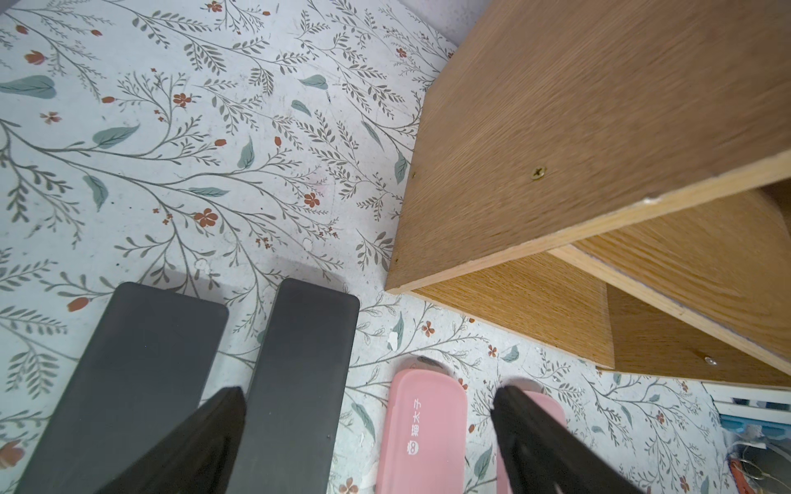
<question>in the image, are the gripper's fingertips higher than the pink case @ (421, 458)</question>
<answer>Yes.</answer>
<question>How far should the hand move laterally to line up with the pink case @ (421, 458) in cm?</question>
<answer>Approximately 3.7 centimetres right.</answer>
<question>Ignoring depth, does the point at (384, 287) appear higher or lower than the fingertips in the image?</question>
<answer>The point at (384, 287) is higher in the image.</answer>
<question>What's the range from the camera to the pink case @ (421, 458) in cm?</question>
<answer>I'd estimate 22.9 centimetres.</answer>
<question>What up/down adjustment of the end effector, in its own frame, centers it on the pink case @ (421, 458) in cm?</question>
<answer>Move 16.4 centimetres down.</answer>
